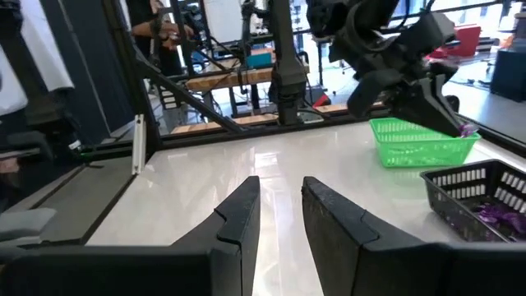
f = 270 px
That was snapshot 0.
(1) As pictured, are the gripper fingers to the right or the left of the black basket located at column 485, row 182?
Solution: left
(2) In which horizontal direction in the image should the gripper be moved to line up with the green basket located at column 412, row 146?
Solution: right
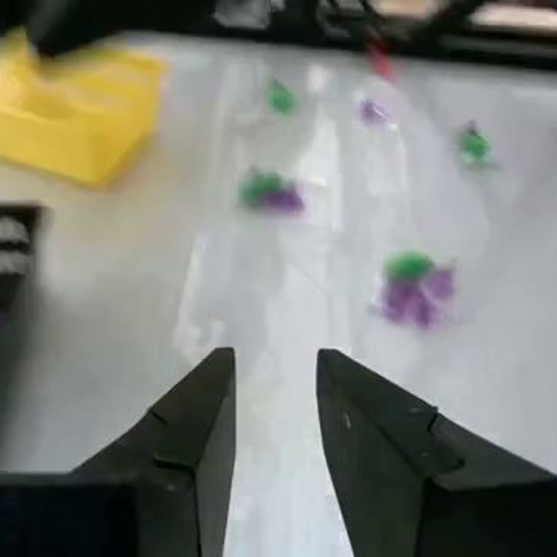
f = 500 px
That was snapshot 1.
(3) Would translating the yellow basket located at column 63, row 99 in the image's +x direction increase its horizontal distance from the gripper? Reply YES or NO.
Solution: NO
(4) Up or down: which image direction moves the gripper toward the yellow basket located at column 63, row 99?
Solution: up
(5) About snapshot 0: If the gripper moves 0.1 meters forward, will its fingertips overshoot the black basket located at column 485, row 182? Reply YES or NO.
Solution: NO
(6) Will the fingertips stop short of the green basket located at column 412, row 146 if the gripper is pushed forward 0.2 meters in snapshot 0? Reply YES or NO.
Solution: YES
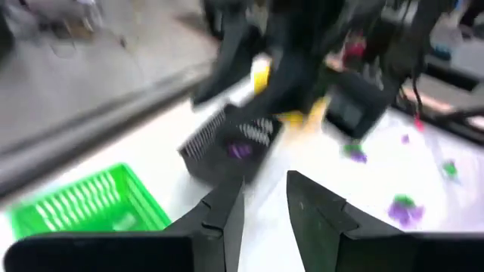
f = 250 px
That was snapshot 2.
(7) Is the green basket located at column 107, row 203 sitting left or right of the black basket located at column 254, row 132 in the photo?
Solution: left
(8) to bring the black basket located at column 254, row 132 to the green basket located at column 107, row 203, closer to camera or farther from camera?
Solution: closer
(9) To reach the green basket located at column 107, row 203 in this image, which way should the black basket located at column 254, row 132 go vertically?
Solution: down
